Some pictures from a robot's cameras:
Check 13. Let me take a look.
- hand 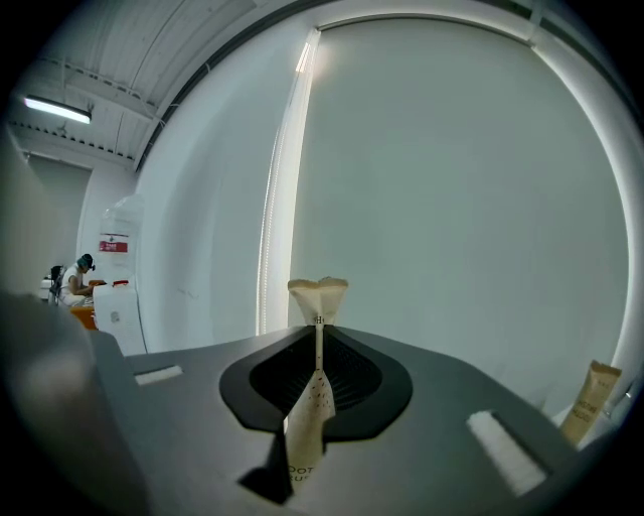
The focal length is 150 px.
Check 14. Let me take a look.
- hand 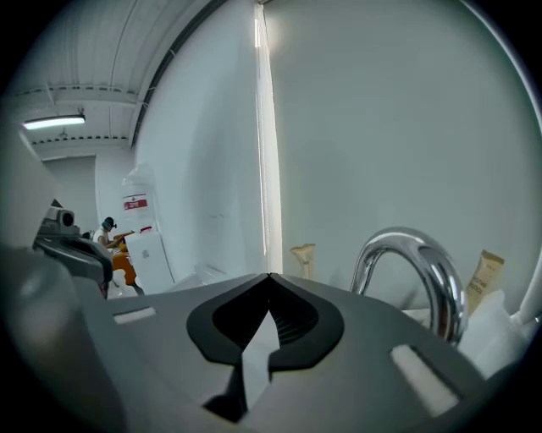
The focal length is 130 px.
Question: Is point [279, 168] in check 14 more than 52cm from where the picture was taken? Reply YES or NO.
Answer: NO

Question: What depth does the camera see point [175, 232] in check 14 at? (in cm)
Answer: That's 59.3cm.

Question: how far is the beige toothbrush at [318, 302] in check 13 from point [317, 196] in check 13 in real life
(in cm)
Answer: Roughly 25.7cm in a straight line.

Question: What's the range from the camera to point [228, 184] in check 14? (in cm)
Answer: Close to 31.8cm.

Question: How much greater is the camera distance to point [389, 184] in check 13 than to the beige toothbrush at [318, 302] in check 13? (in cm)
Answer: 15.1cm farther.

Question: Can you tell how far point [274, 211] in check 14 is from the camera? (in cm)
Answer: Its depth is about 42.6cm.

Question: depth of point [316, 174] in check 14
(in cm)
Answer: It's about 35.2cm away.

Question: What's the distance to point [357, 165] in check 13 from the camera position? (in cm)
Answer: 28.6cm from the camera.

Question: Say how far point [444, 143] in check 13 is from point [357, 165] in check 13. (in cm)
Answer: ~19.5cm

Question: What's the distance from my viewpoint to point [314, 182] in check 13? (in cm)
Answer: It's 31.7cm away.

